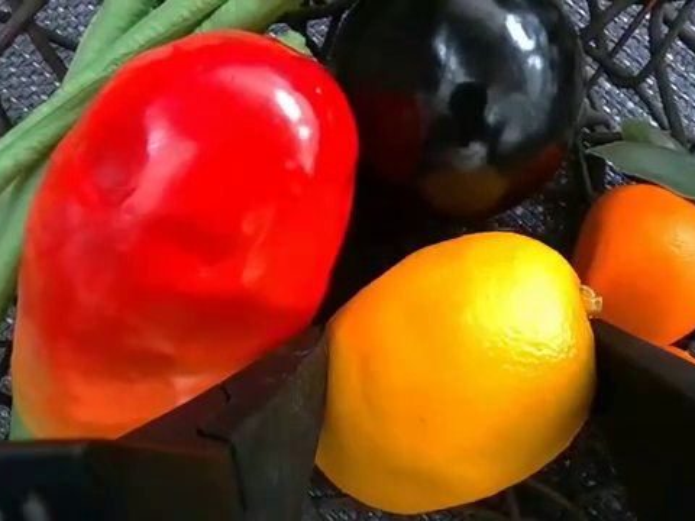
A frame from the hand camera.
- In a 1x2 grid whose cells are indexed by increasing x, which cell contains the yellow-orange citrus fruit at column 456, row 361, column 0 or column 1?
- column 1
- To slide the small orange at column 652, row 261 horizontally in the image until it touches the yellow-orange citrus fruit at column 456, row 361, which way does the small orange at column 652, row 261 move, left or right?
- left
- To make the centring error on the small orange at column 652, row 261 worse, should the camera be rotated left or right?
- left
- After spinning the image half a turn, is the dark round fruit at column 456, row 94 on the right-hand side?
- no
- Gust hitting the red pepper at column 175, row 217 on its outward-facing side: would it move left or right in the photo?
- right
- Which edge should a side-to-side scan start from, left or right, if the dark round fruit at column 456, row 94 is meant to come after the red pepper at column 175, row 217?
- left
